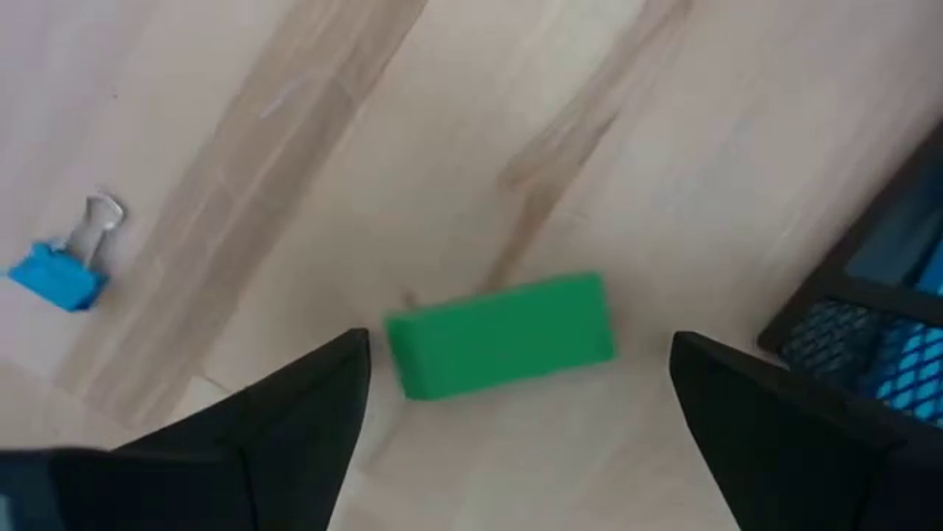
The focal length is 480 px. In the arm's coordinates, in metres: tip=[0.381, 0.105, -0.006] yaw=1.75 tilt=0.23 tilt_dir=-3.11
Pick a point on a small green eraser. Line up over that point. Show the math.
Small green eraser: pixel (482, 341)
Spot straight below the gripper: (519, 347)
Offset right in the picture ≈ -0.008 m
Offset up in the picture ≈ 0.004 m
Picture right, in the arm's axes = (cos(yaw), sin(yaw)) = (cos(1.75), sin(1.75)) = (-0.178, 0.984)
Picture up, in the arm's axes = (-sin(yaw), cos(yaw)) = (-0.984, -0.178)
Move = offset right · picture right + offset up · picture up = -0.008 · (-0.178, 0.984) + 0.004 · (-0.984, -0.178) = (-0.003, -0.009) m
Target = tip + move = (0.381, 0.105) + (-0.003, -0.009) = (0.378, 0.096) m
Length of the move = √((-0.003)² + (-0.009)²) = 0.009 m
Lined up to begin with (within 0.02 m)? 0.009 < 0.02, so yes
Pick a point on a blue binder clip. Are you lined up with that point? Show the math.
Blue binder clip: pixel (56, 273)
Spot straight below the gripper: (519, 347)
Offset right in the picture ≈ -0.102 m
Offset up in the picture ≈ 0.017 m
Picture right, in the arm's axes = (cos(yaw), sin(yaw)) = (cos(1.75), sin(1.75)) = (-0.178, 0.984)
Picture up, in the arm's axes = (-sin(yaw), cos(yaw)) = (-0.984, -0.178)
Move = offset right · picture right + offset up · picture up = -0.102 · (-0.178, 0.984) + 0.017 · (-0.984, -0.178) = (0.001, -0.103) m
Target = tip + move = (0.381, 0.105) + (0.001, -0.103) = (0.382, 0.002) m
Length of the move = √(0.001² + (-0.103)²) = 0.103 m
Lined up (within 0.02 m)? 0.103 ≥ 0.02, so no
